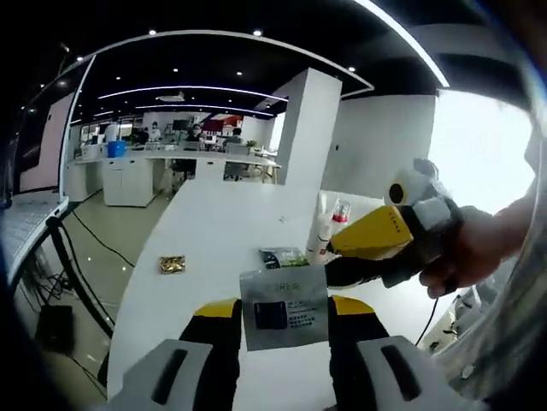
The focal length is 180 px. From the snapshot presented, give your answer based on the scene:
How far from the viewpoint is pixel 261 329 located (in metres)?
0.105

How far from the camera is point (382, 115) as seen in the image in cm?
240.5

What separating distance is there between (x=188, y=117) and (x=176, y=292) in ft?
19.683

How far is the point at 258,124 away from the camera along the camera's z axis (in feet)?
17.290

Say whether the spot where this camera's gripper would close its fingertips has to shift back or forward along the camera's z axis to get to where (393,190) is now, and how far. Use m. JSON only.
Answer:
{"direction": "forward", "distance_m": 0.049}

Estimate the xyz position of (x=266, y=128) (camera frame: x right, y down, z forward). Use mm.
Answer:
(-487, -2851, 5352)

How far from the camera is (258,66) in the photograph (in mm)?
2629

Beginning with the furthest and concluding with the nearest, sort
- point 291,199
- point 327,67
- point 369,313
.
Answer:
point 327,67 → point 291,199 → point 369,313

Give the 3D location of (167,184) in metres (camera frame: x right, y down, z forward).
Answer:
(-2.102, -0.581, 2.811)

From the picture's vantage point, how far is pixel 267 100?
4527 mm

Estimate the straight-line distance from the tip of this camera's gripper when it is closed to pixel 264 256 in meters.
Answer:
0.317

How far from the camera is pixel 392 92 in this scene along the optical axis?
211.5cm

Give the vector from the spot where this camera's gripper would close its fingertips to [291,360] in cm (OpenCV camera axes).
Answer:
(1.8, 15.8, 7.5)

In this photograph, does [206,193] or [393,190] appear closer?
[393,190]

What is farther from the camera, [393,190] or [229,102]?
[229,102]

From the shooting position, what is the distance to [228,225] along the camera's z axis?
55.4 centimetres

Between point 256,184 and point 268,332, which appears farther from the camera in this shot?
point 256,184

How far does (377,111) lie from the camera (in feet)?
8.181

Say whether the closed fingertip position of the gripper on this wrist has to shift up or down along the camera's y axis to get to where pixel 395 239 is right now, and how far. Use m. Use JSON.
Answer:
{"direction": "up", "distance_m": 0.039}

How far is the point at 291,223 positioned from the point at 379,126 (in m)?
2.919

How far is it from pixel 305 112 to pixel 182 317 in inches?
116.02

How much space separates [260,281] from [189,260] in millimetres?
313

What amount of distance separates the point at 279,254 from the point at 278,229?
0.152 meters

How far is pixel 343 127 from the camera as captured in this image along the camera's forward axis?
3249 mm

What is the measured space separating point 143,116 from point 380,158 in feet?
21.786

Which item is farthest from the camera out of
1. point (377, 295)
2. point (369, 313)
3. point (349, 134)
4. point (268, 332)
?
point (349, 134)

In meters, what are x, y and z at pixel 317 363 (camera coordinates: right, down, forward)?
(0.054, 0.217, 0.197)
